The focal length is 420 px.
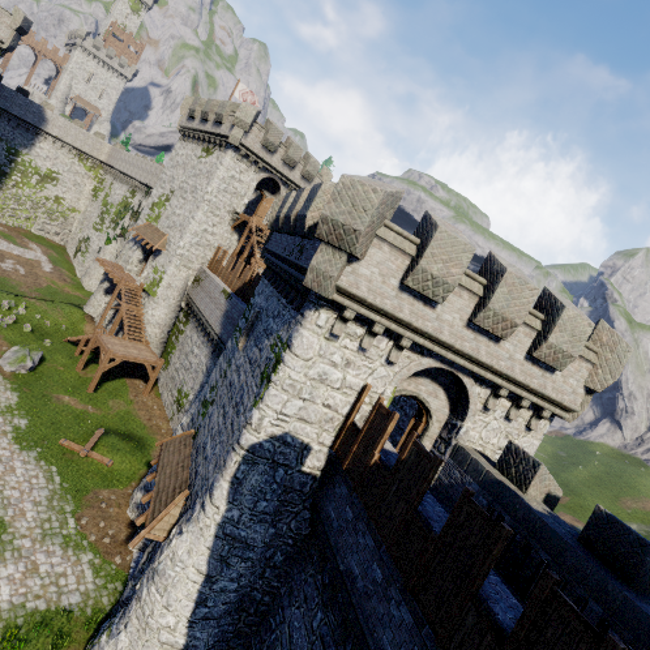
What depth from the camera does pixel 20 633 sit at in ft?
45.5

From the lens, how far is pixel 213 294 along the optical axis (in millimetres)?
30355

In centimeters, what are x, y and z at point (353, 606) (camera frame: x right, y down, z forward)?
(61, 612, 971)

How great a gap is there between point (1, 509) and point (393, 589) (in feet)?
55.7

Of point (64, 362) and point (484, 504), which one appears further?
point (64, 362)

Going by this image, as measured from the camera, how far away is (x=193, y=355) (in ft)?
99.8

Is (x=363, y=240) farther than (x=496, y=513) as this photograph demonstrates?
No

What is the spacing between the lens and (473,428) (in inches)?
558

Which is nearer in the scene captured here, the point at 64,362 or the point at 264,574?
the point at 264,574

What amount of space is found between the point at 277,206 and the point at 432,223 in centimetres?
1085

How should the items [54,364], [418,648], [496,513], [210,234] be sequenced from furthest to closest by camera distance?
[210,234] → [54,364] → [496,513] → [418,648]

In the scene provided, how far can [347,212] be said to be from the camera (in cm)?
1061

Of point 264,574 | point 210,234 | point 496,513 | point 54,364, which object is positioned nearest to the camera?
point 496,513

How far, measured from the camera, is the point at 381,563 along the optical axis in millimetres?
9367

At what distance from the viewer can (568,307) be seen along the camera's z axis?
12773mm

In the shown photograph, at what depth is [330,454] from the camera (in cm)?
1296

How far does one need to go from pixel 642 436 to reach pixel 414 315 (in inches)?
3693

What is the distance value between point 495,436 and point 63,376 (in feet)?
90.1

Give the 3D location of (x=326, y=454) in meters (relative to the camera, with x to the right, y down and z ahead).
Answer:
(0.06, 3.84, 12.93)

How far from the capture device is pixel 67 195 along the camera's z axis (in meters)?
56.1

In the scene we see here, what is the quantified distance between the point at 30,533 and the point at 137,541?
6.99 meters

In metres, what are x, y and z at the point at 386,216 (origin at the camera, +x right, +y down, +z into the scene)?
(1.67, -2.98, 11.08)

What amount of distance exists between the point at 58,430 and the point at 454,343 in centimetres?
2236
